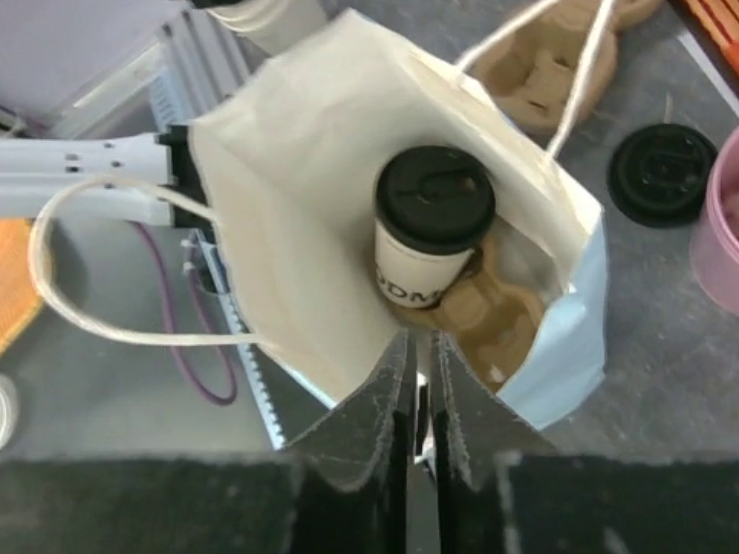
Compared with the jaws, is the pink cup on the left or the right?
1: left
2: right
2
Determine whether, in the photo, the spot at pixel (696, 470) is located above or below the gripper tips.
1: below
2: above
1
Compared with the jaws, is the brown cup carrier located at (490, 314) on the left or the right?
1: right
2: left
1
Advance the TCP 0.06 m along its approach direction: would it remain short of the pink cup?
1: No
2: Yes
2
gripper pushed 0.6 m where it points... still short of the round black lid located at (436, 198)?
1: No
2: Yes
1
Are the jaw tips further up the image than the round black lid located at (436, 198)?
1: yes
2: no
2
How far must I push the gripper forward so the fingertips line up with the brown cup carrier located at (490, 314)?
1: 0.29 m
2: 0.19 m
2
